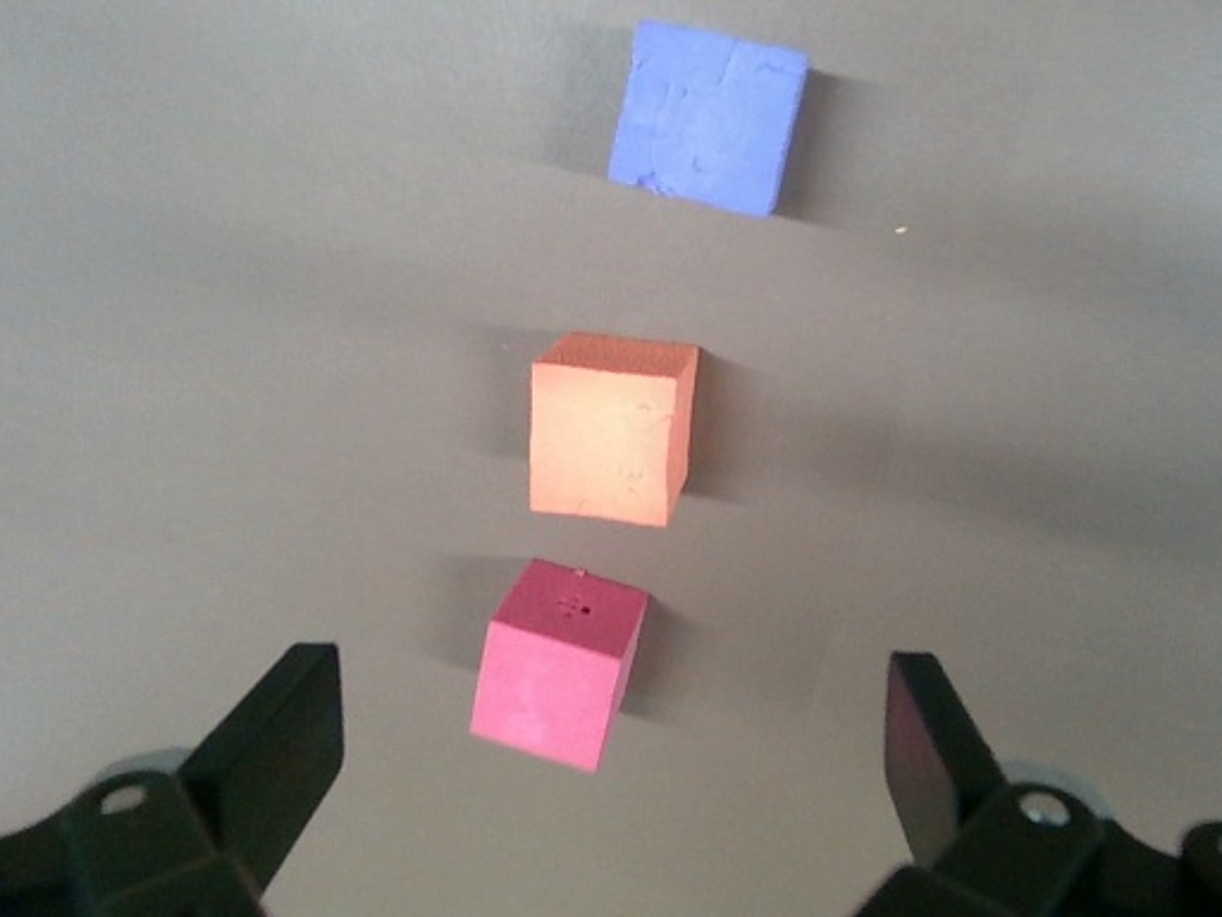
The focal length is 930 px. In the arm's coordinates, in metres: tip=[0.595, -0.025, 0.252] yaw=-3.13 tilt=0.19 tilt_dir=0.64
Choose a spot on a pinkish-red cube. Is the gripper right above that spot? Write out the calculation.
Pinkish-red cube: at (562, 636)
Where the gripper would land: (739, 379)
Gap right in the picture ≈ -0.072 m
Gap up in the picture ≈ -0.104 m
Picture right, in the arm's axes = (cos(yaw), sin(yaw)) = (cos(-3.13), sin(-3.13)) = (-1.000, -0.012)
Picture up, in the arm's axes = (-sin(yaw), cos(yaw)) = (0.012, -1.000)
Move = gap right × picture right + gap up × picture up = -0.072 × (-1.000, -0.012) + (-0.104) × (0.012, -1.000) = (0.071, 0.105) m
New position = tip + move = (0.595, -0.025) + (0.071, 0.105) = (0.666, 0.080) m
Distance to move = √(0.071² + 0.105²) = 0.127 m
Lined up (within 0.02 m)? 0.127 ≥ 0.02, so no
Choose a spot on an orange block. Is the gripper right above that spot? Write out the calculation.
Orange block: at (609, 433)
Where the gripper would land: (739, 379)
Gap right in the picture ≈ -0.046 m
Gap up in the picture ≈ -0.009 m
Picture right, in the arm's axes = (cos(yaw), sin(yaw)) = (cos(-3.13), sin(-3.13)) = (-1.000, -0.012)
Picture up, in the arm's axes = (-sin(yaw), cos(yaw)) = (0.012, -1.000)
Move = gap right × picture right + gap up × picture up = -0.046 × (-1.000, -0.012) + (-0.009) × (0.012, -1.000) = (0.046, 0.010) m
New position = tip + move = (0.595, -0.025) + (0.046, 0.010) = (0.641, -0.015) m
Distance to move = √(0.046² + 0.010²) = 0.047 m
Lined up (within 0.02 m)? 0.047 ≥ 0.02, so no
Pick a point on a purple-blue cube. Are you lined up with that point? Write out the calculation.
Purple-blue cube: at (710, 99)
Where the gripper would land: (739, 379)
Gap right in the picture ≈ -0.005 m
Gap up in the picture ≈ 0.116 m
Picture right, in the arm's axes = (cos(yaw), sin(yaw)) = (cos(-3.13), sin(-3.13)) = (-1.000, -0.012)
Picture up, in the arm's axes = (-sin(yaw), cos(yaw)) = (0.012, -1.000)
Move = gap right × picture right + gap up × picture up = -0.005 × (-1.000, -0.012) + 0.116 × (0.012, -1.000) = (0.006, -0.116) m
New position = tip + move = (0.595, -0.025) + (0.006, -0.116) = (0.601, -0.141) m
Distance to move = √(0.006² + (-0.116)²) = 0.116 m
Lined up (within 0.02 m)? 0.116 ≥ 0.02, so no
